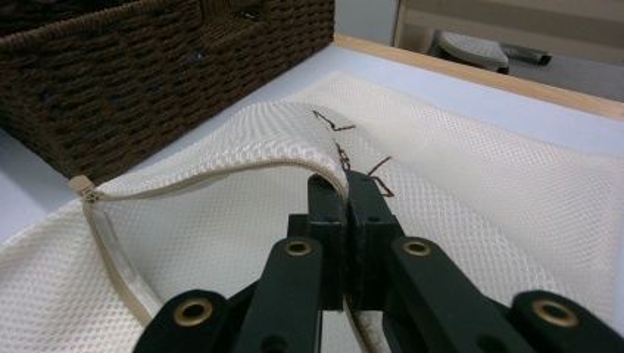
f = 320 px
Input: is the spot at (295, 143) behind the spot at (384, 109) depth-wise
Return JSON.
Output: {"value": false}
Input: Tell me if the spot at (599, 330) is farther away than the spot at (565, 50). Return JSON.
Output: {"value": false}
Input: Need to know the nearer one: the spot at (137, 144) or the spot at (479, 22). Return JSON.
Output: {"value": "spot at (137, 144)"}
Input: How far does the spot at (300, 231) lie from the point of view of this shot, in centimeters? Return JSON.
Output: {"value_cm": 8.7}
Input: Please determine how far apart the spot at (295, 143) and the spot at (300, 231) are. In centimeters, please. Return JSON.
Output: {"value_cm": 3.2}
